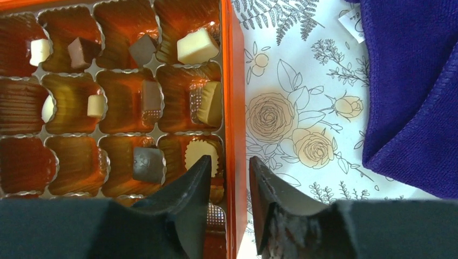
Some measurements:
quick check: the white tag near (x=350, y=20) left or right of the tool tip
Right.
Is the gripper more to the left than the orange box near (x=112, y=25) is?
No.
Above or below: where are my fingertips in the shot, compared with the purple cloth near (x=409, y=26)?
Below.
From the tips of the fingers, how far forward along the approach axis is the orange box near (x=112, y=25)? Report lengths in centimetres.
7.8 cm.
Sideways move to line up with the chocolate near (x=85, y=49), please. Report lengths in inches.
Left by 4.0 in.
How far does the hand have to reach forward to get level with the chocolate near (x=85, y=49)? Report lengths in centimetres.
6.8 cm.
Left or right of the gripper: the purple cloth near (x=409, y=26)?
Right.
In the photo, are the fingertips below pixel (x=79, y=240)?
No.
